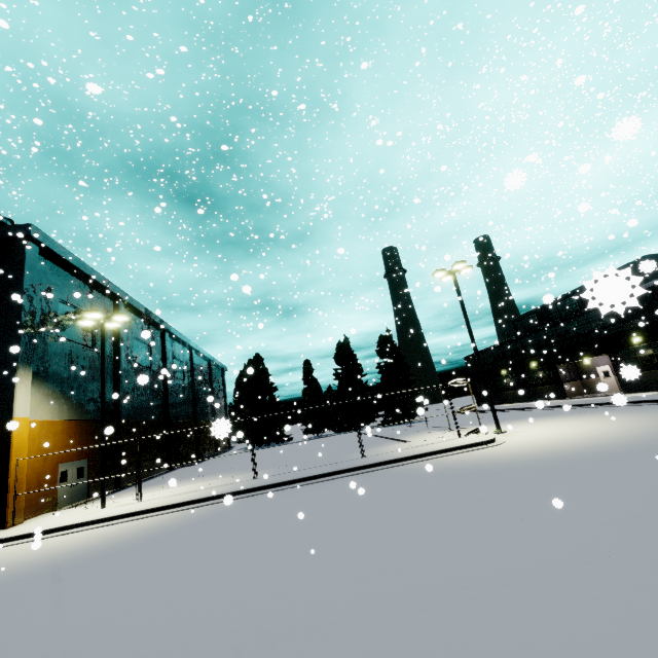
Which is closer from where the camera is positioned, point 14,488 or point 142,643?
point 142,643

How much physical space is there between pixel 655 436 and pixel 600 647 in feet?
39.6

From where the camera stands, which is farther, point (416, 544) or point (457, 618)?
point (416, 544)

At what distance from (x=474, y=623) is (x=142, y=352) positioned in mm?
35311

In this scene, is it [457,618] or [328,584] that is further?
[328,584]

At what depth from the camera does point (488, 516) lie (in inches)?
276

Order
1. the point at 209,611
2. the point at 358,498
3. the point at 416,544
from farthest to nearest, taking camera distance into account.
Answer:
the point at 358,498, the point at 416,544, the point at 209,611

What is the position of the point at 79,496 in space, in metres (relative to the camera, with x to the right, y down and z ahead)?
(-15.87, 10.63, 20.94)

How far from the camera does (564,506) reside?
6.85m

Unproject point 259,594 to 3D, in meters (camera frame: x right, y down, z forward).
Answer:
(-1.15, 4.41, 5.46)

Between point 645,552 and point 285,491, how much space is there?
37.2 feet

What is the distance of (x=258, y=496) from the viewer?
1359 cm

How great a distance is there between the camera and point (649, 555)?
4.58 meters

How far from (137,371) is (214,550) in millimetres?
27432

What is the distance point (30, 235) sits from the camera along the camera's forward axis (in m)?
18.6

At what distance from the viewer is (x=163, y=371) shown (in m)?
8.26

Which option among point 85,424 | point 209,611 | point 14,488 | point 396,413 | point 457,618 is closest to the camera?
point 457,618

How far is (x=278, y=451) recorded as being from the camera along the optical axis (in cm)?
3319

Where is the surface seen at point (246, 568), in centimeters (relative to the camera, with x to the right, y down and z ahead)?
(-167, 482, 664)

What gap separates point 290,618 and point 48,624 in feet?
15.2

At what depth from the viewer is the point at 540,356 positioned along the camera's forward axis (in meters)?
36.5

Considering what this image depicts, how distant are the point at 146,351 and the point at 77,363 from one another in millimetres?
11406

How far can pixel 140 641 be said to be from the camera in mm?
4750
